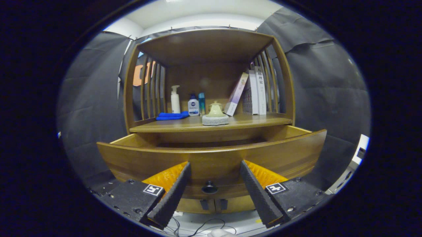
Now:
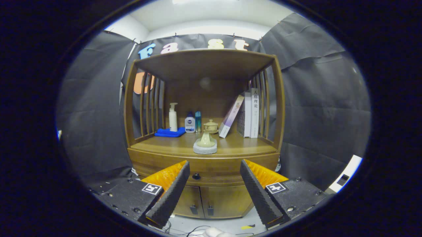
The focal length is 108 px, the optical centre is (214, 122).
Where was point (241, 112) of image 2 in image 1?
[246, 89]
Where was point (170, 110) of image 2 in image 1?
[172, 93]
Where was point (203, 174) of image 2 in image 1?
hidden
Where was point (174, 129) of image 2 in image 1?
[177, 112]
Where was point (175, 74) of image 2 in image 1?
[176, 58]
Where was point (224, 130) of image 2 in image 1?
[231, 107]
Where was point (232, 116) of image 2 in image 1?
[238, 92]
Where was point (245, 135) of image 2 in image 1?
[253, 112]
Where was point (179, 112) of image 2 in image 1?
[181, 96]
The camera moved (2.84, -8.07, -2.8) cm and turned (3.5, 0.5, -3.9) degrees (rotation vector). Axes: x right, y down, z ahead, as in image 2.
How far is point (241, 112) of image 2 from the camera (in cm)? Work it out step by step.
Same point in image 1: (246, 89)
Lens distortion: too large to triangulate
Depth ~ 55.8 cm
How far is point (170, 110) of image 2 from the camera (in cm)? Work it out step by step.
Same point in image 1: (172, 93)
Lens distortion: too large to triangulate
Depth ~ 57.5 cm
